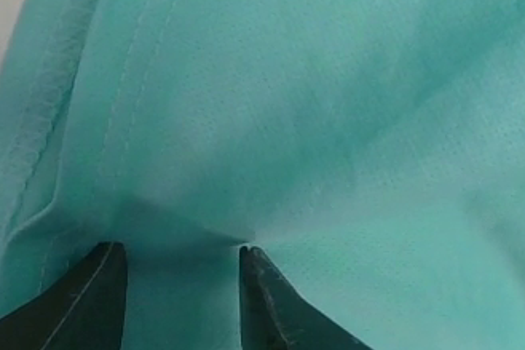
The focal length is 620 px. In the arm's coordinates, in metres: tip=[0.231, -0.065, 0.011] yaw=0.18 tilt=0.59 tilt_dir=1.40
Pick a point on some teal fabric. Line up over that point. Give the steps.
Teal fabric: at (372, 24)
Going straight down, the gripper lands at: (179, 257)
Offset right in the picture: about 0.045 m
Offset up in the picture: about 0.054 m
Picture right, in the arm's axes = (cos(yaw), sin(yaw)) = (cos(0.18), sin(0.18)) = (0.984, 0.179)
Picture up, in the arm's axes = (-sin(yaw), cos(yaw)) = (-0.179, 0.984)
Move = offset right * picture right + offset up * picture up = 0.045 * (0.984, 0.179) + 0.054 * (-0.179, 0.984) = (0.035, 0.061) m
Target = tip + move = (0.231, -0.065) + (0.035, 0.061) = (0.266, -0.004) m
Length of the move = sqrt(0.035^2 + 0.061^2) = 0.070 m
Lined up to begin with (within 0.02 m)? 0.070 >= 0.02, so no
